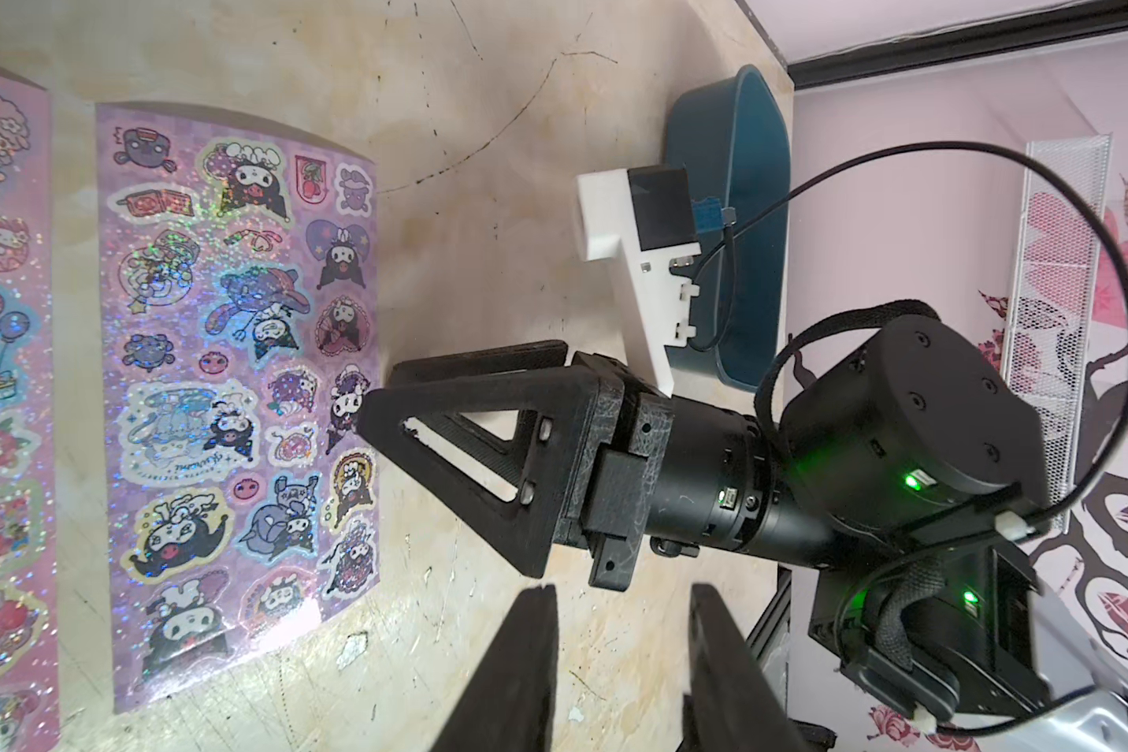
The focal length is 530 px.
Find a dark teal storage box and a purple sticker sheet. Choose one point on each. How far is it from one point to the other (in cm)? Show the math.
Dark teal storage box: at (725, 136), depth ~ 38.8 cm
Purple sticker sheet: at (235, 218), depth ~ 17.6 cm
Difference in the image plane ~ 22.9 cm
Depth difference = 38.8 - 17.6 = 21.2 cm
Total distance = sqrt(difference in the image plane**2 + depth difference**2) = sqrt(22.9**2 + 21.2**2) = 31.2 cm
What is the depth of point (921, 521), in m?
0.186
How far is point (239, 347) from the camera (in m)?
0.178
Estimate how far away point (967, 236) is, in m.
0.721
